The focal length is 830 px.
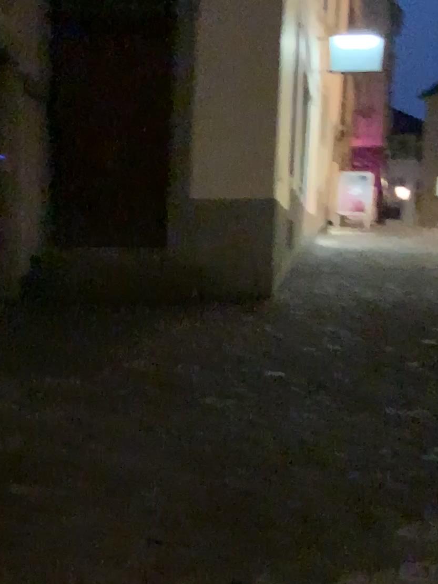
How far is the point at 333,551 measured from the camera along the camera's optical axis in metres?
2.66

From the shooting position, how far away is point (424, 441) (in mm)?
3716

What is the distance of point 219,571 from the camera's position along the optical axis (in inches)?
98.7

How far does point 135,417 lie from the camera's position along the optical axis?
392 centimetres

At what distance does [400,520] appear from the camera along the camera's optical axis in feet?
9.54

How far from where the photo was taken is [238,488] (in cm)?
314

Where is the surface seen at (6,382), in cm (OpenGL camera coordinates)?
(-115, -48, -439)

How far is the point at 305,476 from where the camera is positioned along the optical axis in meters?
3.27

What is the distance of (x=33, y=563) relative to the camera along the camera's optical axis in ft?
8.22

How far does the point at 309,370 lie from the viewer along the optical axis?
190 inches
